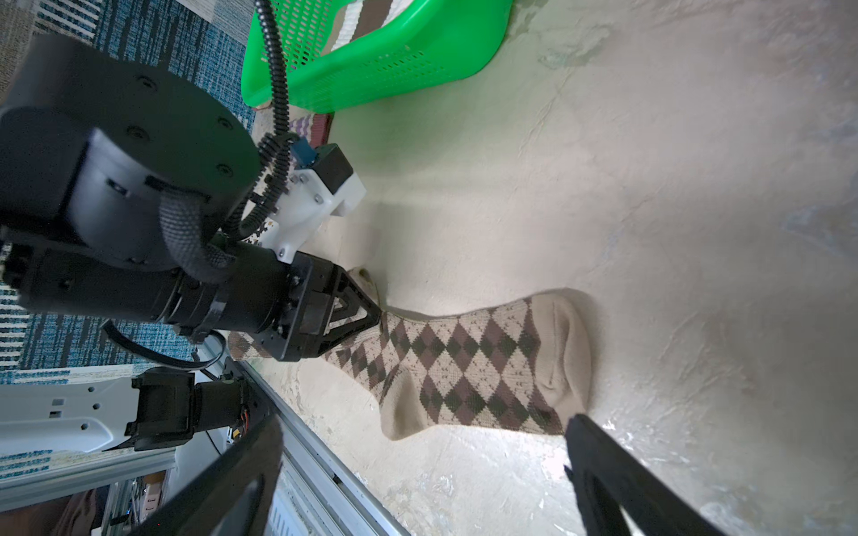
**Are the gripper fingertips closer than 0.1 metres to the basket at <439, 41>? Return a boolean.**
false

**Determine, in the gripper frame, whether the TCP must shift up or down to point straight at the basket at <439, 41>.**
up

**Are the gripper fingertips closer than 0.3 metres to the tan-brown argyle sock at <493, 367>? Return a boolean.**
true

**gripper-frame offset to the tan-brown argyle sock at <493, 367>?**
right 0.049 metres, down 0.071 metres, forward 0.102 metres

